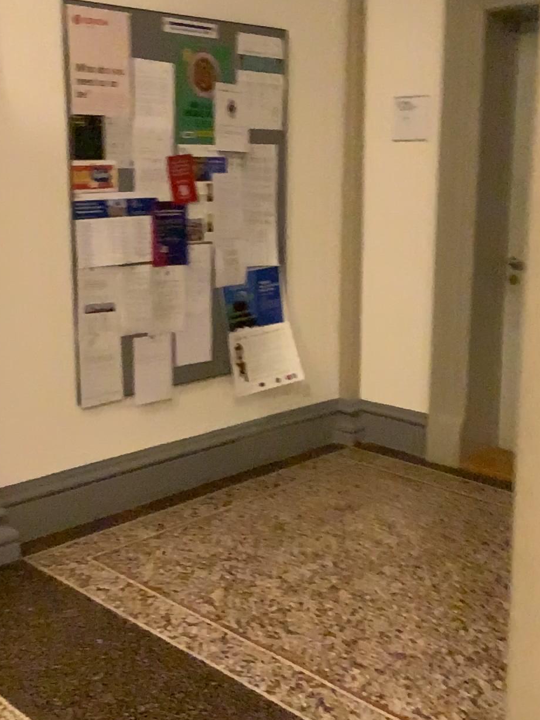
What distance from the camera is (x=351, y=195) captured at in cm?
482

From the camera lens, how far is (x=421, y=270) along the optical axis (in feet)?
15.0

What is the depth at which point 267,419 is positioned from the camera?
4674 millimetres

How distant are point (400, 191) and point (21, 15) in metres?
2.03

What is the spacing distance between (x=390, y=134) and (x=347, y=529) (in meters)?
2.01

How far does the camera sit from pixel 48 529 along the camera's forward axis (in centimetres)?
379

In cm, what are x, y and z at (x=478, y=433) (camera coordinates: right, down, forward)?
(103, 36, 465)

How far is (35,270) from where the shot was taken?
368 cm

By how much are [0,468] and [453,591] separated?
1.77 m

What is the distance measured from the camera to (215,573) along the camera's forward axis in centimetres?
342

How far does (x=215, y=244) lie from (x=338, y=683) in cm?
219

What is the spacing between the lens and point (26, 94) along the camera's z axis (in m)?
3.53

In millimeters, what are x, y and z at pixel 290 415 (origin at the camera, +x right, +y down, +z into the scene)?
(103, 281, 4779)

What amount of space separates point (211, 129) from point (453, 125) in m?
1.14

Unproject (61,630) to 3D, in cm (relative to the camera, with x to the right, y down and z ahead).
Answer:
(-66, 86, 302)

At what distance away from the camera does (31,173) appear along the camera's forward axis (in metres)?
3.59

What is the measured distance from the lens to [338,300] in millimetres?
4896
